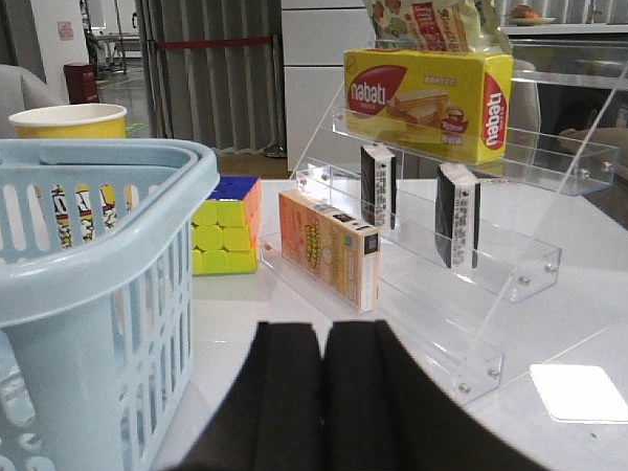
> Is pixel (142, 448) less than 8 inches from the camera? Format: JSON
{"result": false}
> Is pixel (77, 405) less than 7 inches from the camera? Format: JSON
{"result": false}
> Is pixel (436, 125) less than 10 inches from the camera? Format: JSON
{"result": false}
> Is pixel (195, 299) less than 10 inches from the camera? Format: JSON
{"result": false}
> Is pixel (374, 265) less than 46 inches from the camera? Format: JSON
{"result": true}
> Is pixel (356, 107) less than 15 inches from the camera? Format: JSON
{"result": false}
